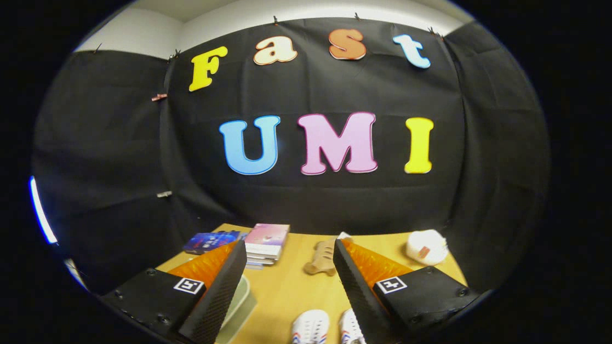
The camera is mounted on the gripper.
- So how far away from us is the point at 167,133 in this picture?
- 94.2 centimetres.
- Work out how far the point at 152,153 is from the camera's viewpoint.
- 85.6 centimetres.
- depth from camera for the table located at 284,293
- 43.6 centimetres.
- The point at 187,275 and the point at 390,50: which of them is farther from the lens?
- The point at 390,50.
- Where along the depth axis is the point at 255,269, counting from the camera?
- 55.9 centimetres.
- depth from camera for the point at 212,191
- 97.0 centimetres.
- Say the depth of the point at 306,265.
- 56.9 centimetres.
